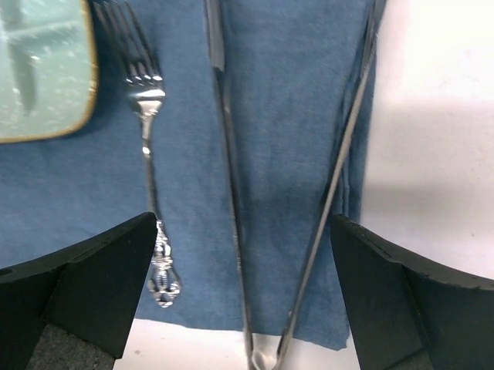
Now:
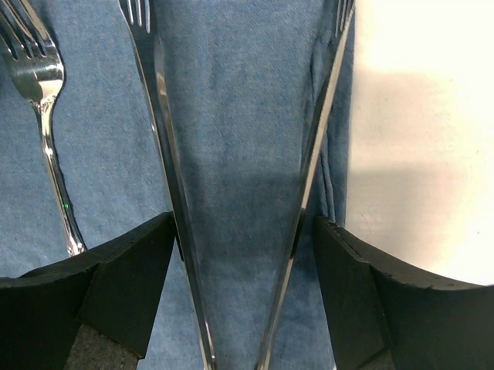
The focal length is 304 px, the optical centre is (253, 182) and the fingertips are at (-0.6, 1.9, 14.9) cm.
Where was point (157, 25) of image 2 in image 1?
[231, 65]
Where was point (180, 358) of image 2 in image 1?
[225, 317]
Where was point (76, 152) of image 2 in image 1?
[166, 152]
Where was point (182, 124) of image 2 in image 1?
[244, 135]
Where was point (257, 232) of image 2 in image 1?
[290, 219]
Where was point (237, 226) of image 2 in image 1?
[276, 214]
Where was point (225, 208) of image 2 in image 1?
[268, 200]
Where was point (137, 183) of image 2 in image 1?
[207, 177]
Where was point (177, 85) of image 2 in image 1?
[242, 107]
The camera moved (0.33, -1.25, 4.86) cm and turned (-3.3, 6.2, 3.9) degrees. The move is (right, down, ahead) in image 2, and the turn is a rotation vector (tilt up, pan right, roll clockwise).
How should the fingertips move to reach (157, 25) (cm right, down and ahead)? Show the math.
Same point in image 1: (231, 65)
Lens distortion: small
Corrected for the turn = (231, 65) rotated by (3.3, -6.2, -3.9) degrees = (188, 45)
Disparity in x = 188 - 157 = 31 px
Pixels from centre = 188 - 253 = -65 px
Depth = (focal length · move right - pixels from centre · move ahead) / disparity = (304 · 0.33 - (-65) · 4.86) / 31 = (100.32 - (-315.9)) / 31 = 416.22 / 31 = 13.4 cm
Right of the camera = (x - centre x) · depth / focal length = (157 - 253) · 13.4 / 304 = -4.2 cm
Down from the camera = (y - centre y) · depth / focal length = (25 - 182) · 13.4 / 304 = -6.9 cm
From the fingertips = (right, down, depth) - fingertips = (-4.2, -6.9, 13.4) - (-0.6, 1.9, 14.9) = (-3.6, -8.8, -1.5) cm
Would closing now pinch that exact spot? no
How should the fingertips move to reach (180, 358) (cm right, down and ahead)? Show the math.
Same point in image 1: (225, 317)
Lens distortion: small
Corrected for the turn = (225, 317) rotated by (3.3, -6.2, -3.9) degrees = (201, 301)
Disparity in y = 301 - 358 = -57 px
Pixels from centre = 301 - 182 = 119 px
Depth = (focal length · move down - pixels from centre · move ahead) / disparity = (304 · (-1.25) - 119 · 4.86) / (-57) = (-380 - 578.34) / (-57) = -958.34 / (-57) = 16.8 cm
Right of the camera = (x - centre x) · depth / focal length = (180 - 253) · 16.8 / 304 = -4.0 cm
Down from the camera = (y - centre y) · depth / focal length = (358 - 182) · 16.8 / 304 = 9.7 cm
From the fingertips = (right, down, depth) - fingertips = (-4.0, 9.7, 16.8) - (-0.6, 1.9, 14.9) = (-3.4, 7.8, 1.9) cm
Would closing now pinch that exact spot? no
